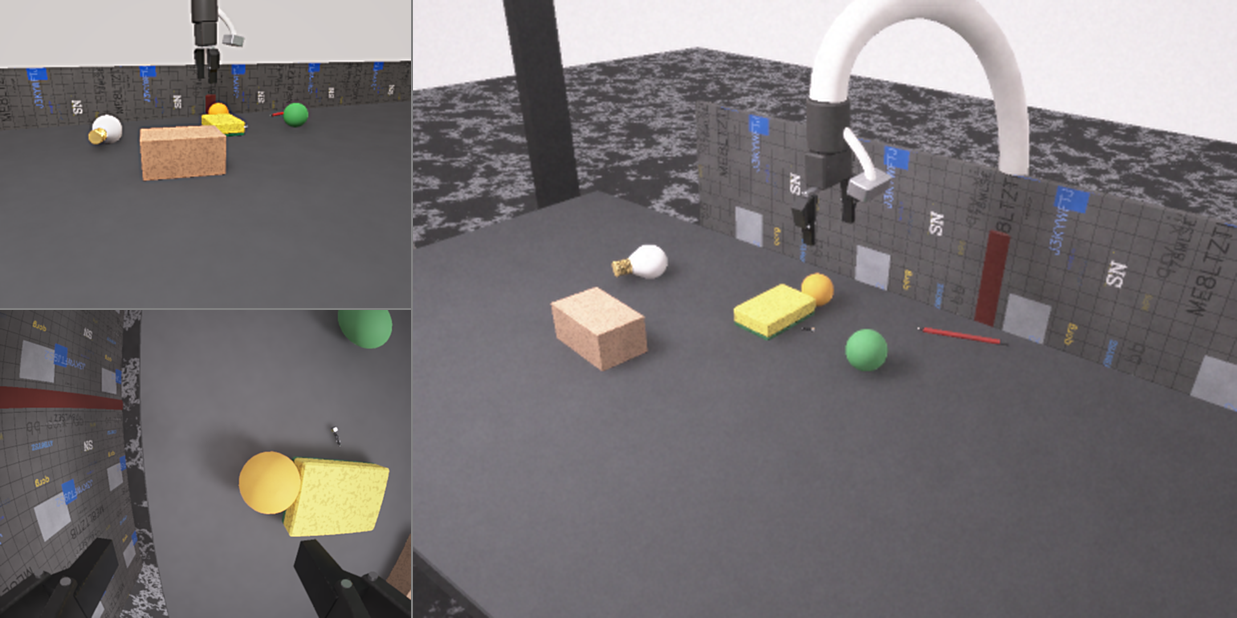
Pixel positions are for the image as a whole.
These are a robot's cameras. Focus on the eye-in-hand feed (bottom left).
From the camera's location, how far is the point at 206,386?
0.175m

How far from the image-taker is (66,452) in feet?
1.507

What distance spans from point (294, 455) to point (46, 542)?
0.519 meters

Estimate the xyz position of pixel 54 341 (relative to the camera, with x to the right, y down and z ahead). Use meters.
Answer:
(-0.373, -0.304, 0.354)

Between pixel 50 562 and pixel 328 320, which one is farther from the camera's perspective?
pixel 50 562

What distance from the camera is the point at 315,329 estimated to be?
0.156 metres

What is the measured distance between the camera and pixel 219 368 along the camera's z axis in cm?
17.1

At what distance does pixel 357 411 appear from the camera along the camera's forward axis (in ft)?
0.559

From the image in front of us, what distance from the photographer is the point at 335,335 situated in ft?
0.508

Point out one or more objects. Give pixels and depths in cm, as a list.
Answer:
- bolt [335, 435]: 17.3 cm
- ball [269, 482]: 14.1 cm
- sponge [335, 497]: 16.1 cm

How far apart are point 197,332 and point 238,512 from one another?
177 mm

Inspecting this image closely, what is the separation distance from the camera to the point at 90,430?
1.884ft

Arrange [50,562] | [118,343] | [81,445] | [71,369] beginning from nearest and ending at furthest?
[50,562]
[71,369]
[81,445]
[118,343]

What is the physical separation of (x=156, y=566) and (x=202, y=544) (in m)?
0.906

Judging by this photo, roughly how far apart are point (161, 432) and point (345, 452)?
18.6 cm

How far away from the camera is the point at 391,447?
0.574 feet

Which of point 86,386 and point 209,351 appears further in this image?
point 86,386

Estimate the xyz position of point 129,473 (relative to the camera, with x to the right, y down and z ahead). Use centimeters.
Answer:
(-33.2, 4.3, 85.9)
